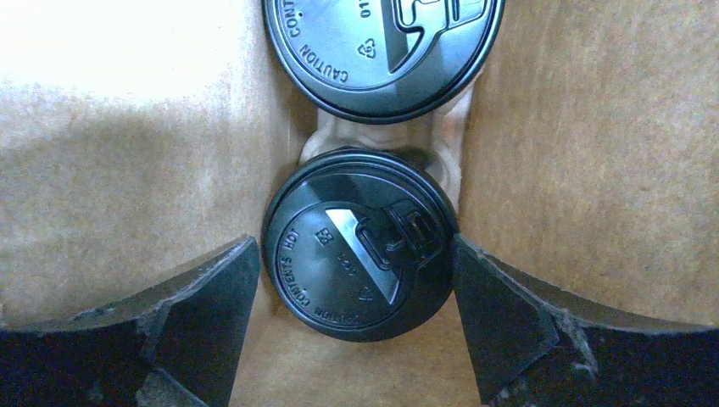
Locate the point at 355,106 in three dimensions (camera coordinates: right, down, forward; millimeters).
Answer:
(-1, -39, 145)

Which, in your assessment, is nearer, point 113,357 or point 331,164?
point 113,357

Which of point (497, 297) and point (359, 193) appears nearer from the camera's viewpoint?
point (497, 297)

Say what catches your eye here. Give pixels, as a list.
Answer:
- carrier (372, 136)

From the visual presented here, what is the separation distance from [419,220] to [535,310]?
2.97 inches

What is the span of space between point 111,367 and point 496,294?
0.289ft

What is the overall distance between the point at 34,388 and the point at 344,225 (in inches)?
4.54

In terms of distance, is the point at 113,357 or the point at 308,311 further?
the point at 308,311

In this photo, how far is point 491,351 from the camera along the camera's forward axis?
4.09 inches

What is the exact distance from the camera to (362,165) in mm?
154

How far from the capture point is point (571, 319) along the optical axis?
0.224ft

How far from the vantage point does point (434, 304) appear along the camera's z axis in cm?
15.8

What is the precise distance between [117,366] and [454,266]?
0.370ft

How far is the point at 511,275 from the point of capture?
0.331 ft

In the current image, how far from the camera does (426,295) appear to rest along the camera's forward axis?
0.157 m

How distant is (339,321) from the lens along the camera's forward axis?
165mm

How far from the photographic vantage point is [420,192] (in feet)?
0.490

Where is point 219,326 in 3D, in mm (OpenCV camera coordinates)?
(-40, 35, 105)
